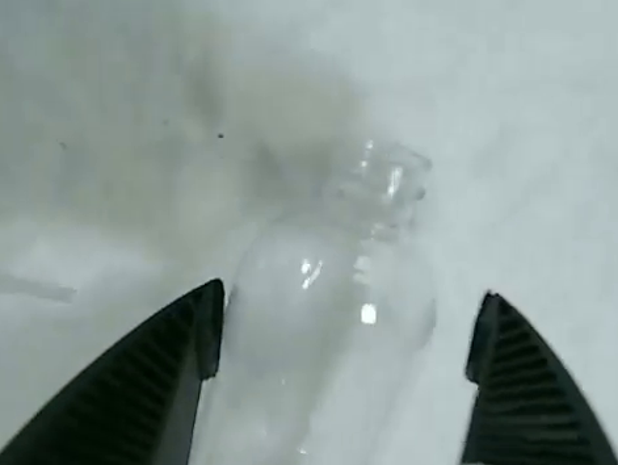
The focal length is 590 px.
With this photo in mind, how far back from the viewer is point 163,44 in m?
0.125

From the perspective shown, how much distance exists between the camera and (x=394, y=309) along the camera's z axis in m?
0.154

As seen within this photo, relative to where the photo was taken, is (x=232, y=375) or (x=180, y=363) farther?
(x=232, y=375)

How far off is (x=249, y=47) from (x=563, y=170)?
0.259ft

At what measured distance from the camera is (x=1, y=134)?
12.8 cm

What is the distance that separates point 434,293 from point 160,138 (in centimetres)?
7.8

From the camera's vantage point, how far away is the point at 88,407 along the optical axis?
0.305ft

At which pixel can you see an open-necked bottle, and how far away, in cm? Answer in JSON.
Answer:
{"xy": [315, 373], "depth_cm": 15.9}

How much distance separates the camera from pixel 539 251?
152mm

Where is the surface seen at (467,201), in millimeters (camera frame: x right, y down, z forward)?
(38, -7, 145)

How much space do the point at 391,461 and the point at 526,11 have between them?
123mm

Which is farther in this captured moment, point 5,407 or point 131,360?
point 5,407

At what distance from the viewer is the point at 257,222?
0.464 ft

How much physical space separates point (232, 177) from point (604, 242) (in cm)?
9.4

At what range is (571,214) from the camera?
0.149 meters

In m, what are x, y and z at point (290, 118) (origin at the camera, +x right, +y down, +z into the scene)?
(-0.004, -0.025, 0.133)

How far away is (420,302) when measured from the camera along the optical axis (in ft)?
0.505
